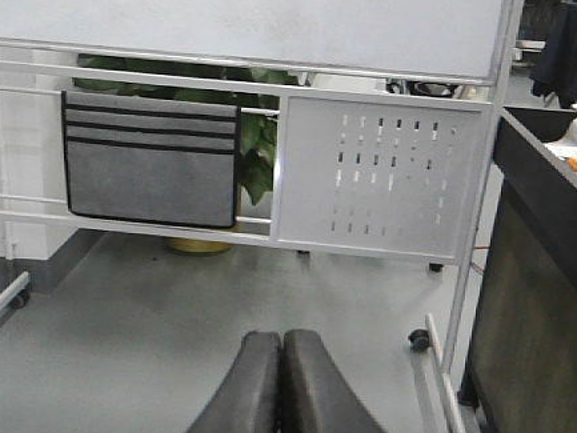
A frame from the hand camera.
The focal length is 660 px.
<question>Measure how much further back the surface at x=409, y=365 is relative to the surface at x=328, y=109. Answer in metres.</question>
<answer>0.4</answer>
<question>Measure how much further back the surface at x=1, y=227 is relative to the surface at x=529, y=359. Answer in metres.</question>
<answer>0.7</answer>
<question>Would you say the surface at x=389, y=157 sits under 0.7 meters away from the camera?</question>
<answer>no</answer>
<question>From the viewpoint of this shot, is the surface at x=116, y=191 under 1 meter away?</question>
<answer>no</answer>
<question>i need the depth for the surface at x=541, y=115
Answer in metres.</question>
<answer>1.5</answer>
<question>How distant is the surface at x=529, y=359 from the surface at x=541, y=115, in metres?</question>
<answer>0.6</answer>
